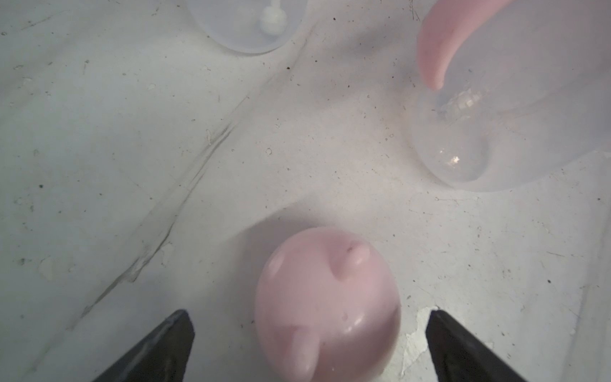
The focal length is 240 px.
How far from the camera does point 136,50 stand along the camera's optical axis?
162 mm

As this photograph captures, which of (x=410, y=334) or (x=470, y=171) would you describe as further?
(x=470, y=171)

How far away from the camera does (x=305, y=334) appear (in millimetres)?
83

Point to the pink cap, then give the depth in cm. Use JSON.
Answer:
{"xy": [326, 310], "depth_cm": 8.5}

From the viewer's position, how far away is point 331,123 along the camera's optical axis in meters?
0.161

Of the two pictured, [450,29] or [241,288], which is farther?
[241,288]

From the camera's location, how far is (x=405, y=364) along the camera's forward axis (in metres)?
0.129

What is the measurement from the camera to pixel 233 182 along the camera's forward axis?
0.145 meters

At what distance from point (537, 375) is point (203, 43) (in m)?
0.280

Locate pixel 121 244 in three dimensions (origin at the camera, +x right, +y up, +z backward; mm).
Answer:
(-96, -26, -132)

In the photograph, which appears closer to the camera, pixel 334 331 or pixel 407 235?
pixel 334 331

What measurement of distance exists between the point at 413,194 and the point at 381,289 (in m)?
0.078

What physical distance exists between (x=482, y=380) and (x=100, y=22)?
0.855 ft

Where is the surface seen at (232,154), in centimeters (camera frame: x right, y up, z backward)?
(-4.4, 2.1, -15.0)

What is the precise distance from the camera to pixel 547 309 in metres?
0.143

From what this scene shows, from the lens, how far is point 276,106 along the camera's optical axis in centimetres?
16.0

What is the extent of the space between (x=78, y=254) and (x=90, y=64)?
11.0 centimetres

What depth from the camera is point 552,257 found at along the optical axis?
15.1 centimetres
